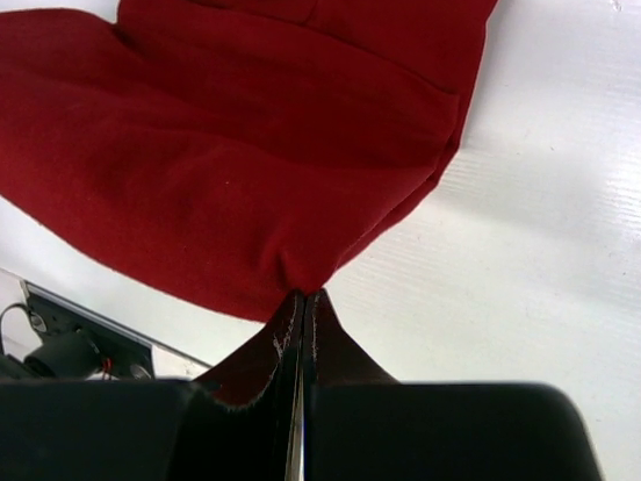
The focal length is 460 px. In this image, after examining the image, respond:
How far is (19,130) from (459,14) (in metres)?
0.203

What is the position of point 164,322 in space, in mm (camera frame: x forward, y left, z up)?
(471, 160, -84)

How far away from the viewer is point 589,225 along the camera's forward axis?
24.7 centimetres

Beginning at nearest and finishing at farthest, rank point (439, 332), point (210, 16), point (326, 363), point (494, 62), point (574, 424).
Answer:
point (574, 424)
point (326, 363)
point (494, 62)
point (210, 16)
point (439, 332)

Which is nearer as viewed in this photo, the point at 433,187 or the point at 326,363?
the point at 326,363

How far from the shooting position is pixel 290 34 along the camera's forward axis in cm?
25.3

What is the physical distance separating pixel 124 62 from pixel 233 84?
0.063 m

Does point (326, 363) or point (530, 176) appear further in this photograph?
point (530, 176)

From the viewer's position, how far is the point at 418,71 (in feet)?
0.776

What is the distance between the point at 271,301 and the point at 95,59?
18.2cm

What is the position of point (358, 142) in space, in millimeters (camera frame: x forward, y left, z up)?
(250, -21, 53)

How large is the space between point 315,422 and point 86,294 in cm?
55.4

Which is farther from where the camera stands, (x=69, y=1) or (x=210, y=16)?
(x=69, y=1)

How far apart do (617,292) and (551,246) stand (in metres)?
0.044

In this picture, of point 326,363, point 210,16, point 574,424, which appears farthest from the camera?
point 210,16

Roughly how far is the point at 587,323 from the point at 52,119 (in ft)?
0.987

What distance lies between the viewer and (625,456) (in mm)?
300

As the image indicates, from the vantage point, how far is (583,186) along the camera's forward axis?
23.9 cm

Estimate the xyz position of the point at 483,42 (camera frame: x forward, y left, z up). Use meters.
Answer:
(0.220, -0.079, 0.096)

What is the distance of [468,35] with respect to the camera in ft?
0.720

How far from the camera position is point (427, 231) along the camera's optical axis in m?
0.292

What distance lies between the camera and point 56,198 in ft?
0.604

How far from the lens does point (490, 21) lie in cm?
22.5
